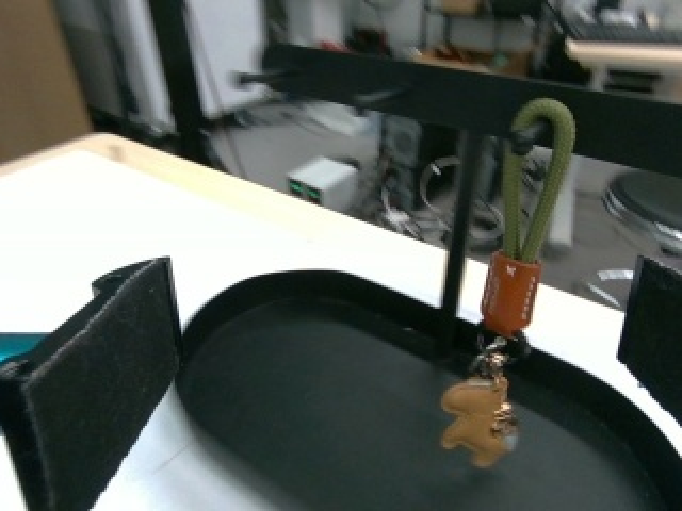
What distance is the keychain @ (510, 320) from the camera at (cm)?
20.8 centimeters
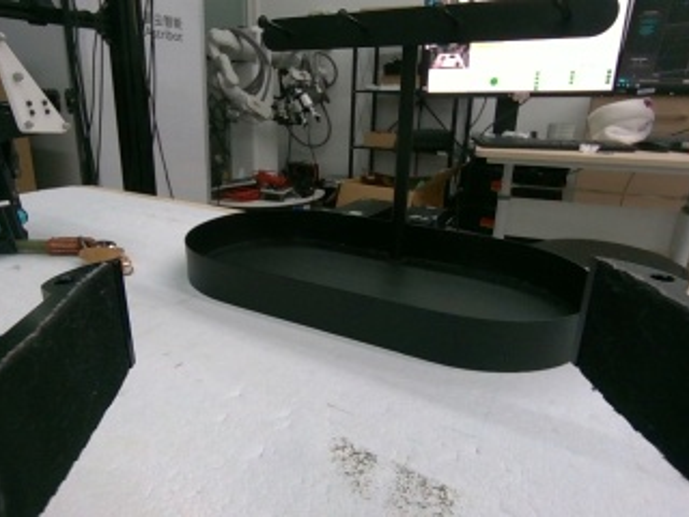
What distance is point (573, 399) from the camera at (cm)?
23.2 centimeters
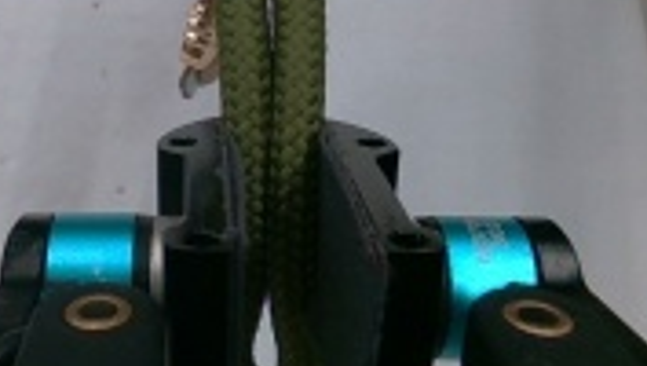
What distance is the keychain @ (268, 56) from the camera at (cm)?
9.2 centimeters
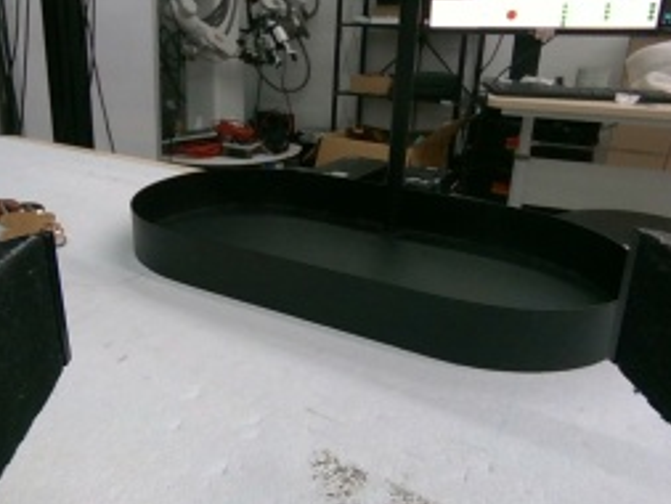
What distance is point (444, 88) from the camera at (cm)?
296.0 centimeters
